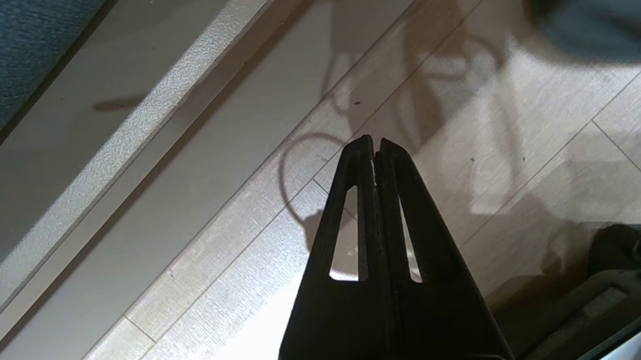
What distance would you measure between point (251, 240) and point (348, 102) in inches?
8.46

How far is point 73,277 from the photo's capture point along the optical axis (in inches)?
19.67

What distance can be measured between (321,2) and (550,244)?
0.407 metres

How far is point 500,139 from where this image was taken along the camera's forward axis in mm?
518

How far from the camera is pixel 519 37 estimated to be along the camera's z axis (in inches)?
19.50

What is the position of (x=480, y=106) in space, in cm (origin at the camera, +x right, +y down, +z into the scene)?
(19.4, -9.0, 51.3)

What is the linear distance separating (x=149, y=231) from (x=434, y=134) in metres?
0.351

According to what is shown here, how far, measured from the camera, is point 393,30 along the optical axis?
50.3 cm

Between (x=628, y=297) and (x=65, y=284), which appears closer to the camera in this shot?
(x=628, y=297)

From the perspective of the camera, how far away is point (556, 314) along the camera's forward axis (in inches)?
15.09

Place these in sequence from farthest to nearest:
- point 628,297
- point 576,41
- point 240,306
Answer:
point 240,306, point 576,41, point 628,297

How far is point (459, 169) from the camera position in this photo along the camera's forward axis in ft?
1.730

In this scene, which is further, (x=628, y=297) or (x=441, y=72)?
(x=441, y=72)

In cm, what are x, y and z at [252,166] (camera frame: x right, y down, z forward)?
(-7.3, -1.5, 46.3)

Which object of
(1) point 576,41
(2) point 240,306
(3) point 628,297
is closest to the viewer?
(3) point 628,297

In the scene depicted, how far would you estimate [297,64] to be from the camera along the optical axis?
44.0 centimetres

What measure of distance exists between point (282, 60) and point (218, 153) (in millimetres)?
119

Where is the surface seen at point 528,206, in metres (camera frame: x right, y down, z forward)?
(0.262, 0.033, 0.531)

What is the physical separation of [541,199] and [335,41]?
32.5 centimetres

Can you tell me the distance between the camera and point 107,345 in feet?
1.939

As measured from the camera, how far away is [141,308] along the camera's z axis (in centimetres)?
57.9

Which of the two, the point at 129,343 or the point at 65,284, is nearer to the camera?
the point at 65,284

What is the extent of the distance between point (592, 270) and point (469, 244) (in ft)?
0.500
